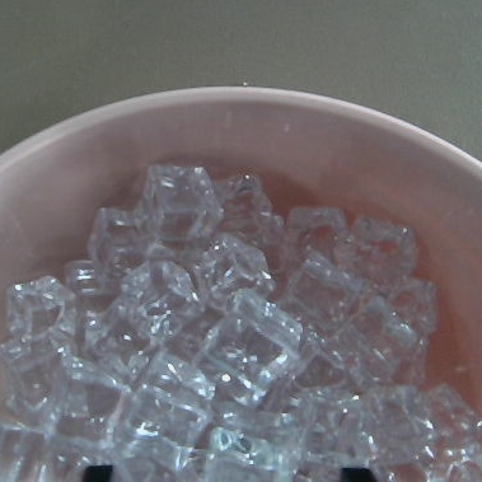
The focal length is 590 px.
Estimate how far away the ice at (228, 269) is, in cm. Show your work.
Physical size ≈ 2.2 cm
Opposite edges: (198, 279), (264, 259)
Size in the image = √((264 - 198)² + (279 - 259)²) = 69 px
Distance from the camera = focal length · physical size / size in the image = 590 · 2.2 / 69 = 18.8 cm
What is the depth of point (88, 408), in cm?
19.0
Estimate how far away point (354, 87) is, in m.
0.23
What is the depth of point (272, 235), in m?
0.19
